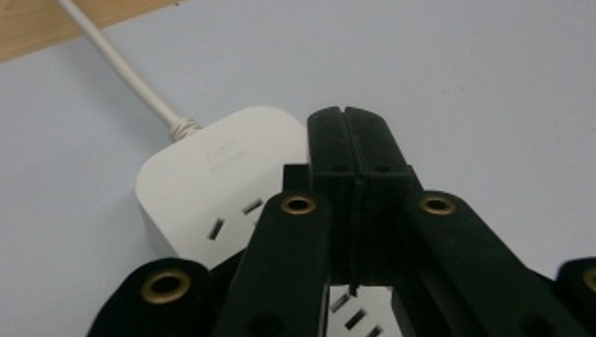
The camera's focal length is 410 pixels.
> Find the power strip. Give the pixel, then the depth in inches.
<225, 169>, 6 in
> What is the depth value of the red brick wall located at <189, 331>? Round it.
I don't see the red brick wall anywhere in the frame.
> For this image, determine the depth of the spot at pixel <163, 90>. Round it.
8 in.
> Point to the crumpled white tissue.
There isn't a crumpled white tissue in this view.
